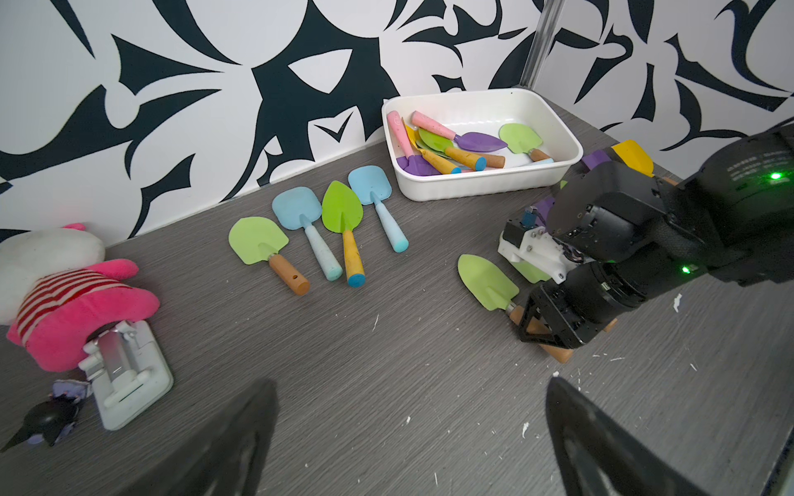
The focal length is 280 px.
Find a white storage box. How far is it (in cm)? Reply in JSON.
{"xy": [467, 110], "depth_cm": 63.0}
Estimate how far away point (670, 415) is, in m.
0.332
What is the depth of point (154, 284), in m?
0.404
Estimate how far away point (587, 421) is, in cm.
7.4
